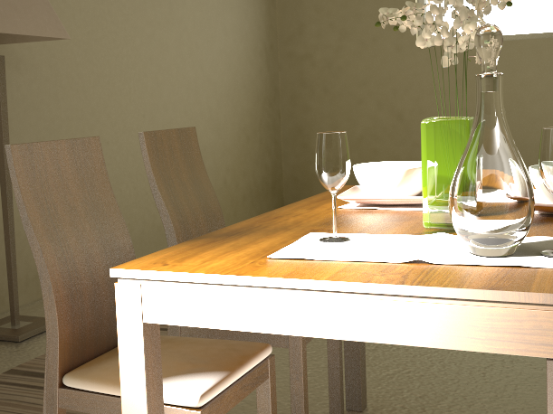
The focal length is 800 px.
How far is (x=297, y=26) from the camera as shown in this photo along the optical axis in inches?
302

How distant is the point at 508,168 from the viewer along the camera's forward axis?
4.71 feet

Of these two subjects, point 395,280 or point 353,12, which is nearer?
point 395,280

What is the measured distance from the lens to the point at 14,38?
408 centimetres

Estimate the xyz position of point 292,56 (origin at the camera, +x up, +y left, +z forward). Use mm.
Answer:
(1464, -159, 7732)

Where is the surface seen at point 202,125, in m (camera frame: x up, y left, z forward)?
(0.66, 0.59, 6.39)

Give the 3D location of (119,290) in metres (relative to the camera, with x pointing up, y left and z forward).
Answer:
(-0.16, 0.30, 1.54)

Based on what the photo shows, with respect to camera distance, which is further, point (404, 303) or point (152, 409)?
point (152, 409)

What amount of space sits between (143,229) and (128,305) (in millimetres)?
4155

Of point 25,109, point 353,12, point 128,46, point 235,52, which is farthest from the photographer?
point 353,12

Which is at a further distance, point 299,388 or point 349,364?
point 349,364

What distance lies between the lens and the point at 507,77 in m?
6.98

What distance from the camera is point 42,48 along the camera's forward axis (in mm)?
4605

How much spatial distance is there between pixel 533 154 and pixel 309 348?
4154 mm

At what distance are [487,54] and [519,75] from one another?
5.82m

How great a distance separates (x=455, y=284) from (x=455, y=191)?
24 centimetres

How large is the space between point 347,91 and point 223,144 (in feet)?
4.93

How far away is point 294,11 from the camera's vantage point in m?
7.66

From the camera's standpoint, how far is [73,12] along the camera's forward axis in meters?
4.86

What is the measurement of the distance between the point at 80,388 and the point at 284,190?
613 cm

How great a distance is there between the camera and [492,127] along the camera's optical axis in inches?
57.2

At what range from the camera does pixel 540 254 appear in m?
1.49

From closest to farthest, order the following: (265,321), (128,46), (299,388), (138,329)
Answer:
(265,321)
(138,329)
(299,388)
(128,46)
